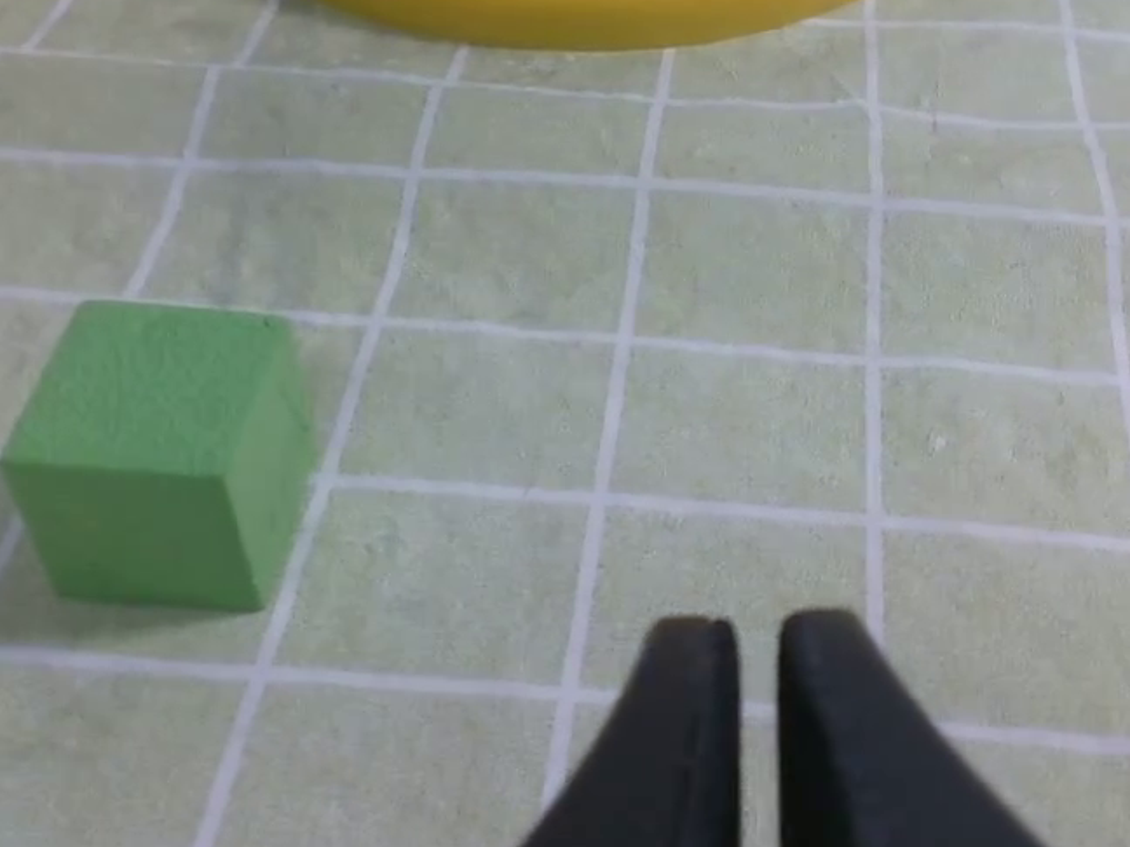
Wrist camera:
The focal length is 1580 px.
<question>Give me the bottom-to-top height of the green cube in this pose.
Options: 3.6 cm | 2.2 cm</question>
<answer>3.6 cm</answer>
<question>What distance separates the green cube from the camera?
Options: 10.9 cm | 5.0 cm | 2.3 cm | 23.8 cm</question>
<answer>23.8 cm</answer>
